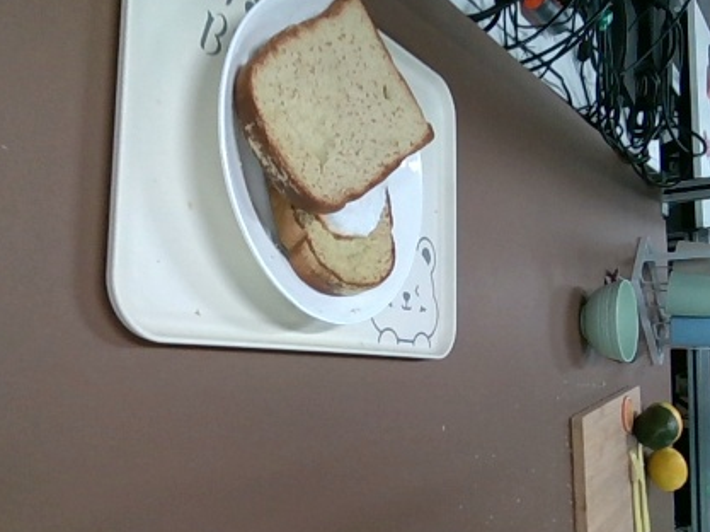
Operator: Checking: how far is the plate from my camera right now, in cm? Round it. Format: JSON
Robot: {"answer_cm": 40}
